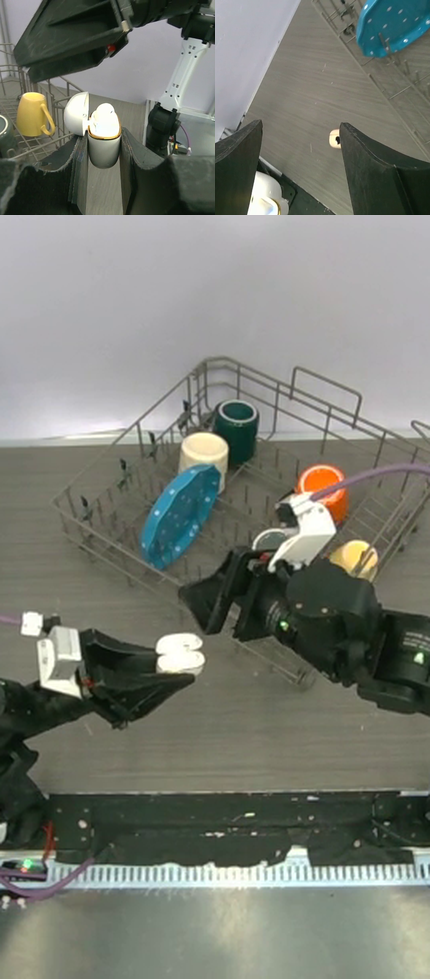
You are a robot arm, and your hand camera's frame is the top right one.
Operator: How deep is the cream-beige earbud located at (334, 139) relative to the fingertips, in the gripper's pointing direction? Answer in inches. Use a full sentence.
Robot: Moving straight along its axis, the tool tip reaches the level of the cream-beige earbud located at (334, 139) after 5.8 in.
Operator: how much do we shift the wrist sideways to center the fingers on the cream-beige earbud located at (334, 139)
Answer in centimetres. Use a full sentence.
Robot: The off-center distance of the cream-beige earbud located at (334, 139) from the gripper centerline is 7.4 cm right.
